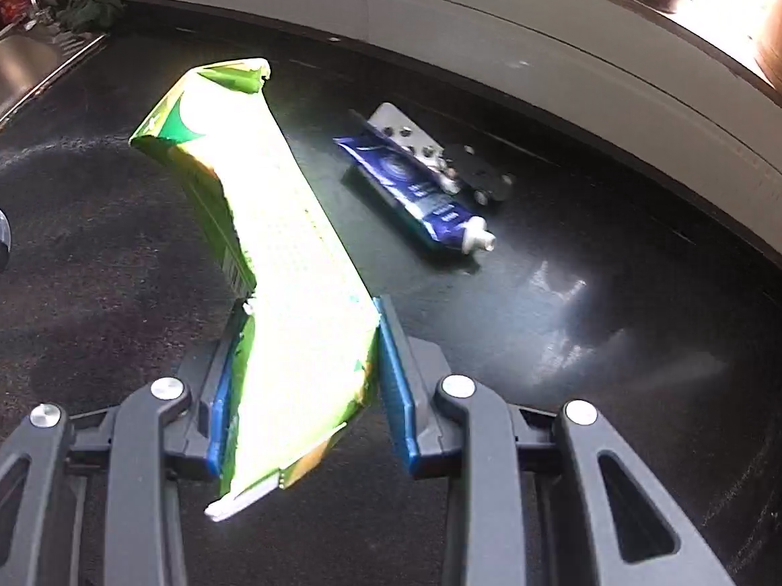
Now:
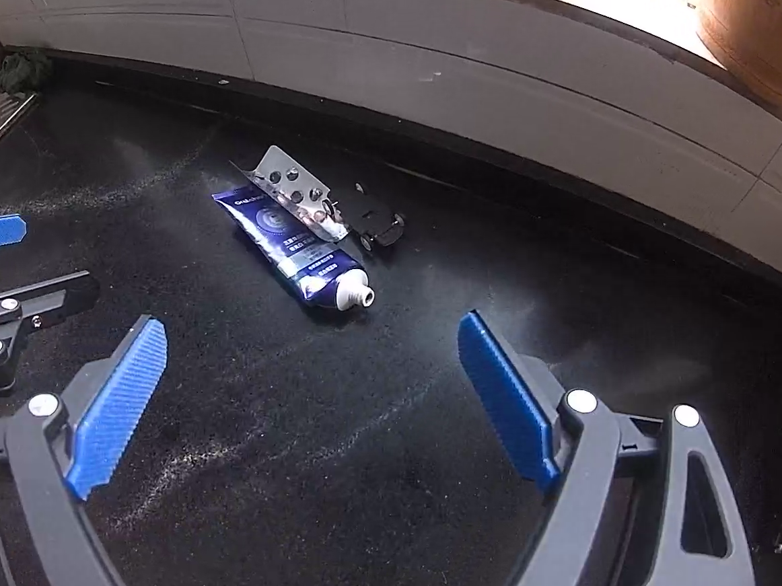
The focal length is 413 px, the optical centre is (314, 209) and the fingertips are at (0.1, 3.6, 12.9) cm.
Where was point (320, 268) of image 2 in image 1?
[443, 215]
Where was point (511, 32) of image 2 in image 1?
[619, 33]
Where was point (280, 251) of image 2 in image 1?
[407, 196]
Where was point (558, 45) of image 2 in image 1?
[654, 50]
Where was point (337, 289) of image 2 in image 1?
[463, 233]
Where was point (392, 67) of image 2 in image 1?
[510, 47]
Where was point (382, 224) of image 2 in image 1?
[494, 183]
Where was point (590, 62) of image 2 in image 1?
[676, 67]
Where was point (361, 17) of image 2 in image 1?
out of view
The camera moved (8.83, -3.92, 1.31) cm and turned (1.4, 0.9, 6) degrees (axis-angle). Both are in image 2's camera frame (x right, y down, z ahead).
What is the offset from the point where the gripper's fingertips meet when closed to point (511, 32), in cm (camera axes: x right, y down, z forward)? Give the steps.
Match in image 1: (619, 33)
Lens distortion: too large to triangulate
Estimated depth: about 21.9 cm
Right of the camera: about 12.2 cm
Down from the camera: about -11.0 cm
Offset = (right, down, depth) - fingertips = (12.2, -11.0, 21.9) - (0.1, 3.6, 12.9) = (12.1, -14.6, 9.0) cm
Is that point where the fingertips would close? no
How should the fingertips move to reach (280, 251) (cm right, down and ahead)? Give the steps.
Match in image 1: (407, 196)
Lens distortion: small
Without the rotation = (407, 196) rotated by (-1.4, -0.9, -6) degrees = (399, 197)
Shift in x = 399 - 280 = 119 px
Pixels from centre = 399 - 314 = 85 px
Depth = (focal length * move right - pixels from centre * move ahead) / shift = (413 * 8.83 - 85 * 1.31) / 119 = (3646.79 - 111.35) / 119 = 3535.44 / 119 = 29.7 cm
Right of the camera = (x - centre x) * depth / focal length = (280 - 314) * 29.7 / 413 = -2.4 cm
Down from the camera = (y - centre y) * depth / focal length = (251 - 209) * 29.7 / 413 = 3.0 cm
Offset = (right, down, depth) - fingertips = (-2.4, 3.0, 29.7) - (0.1, 3.6, 12.9) = (-2.5, -0.6, 16.8) cm
Is that point where the fingertips would close? no
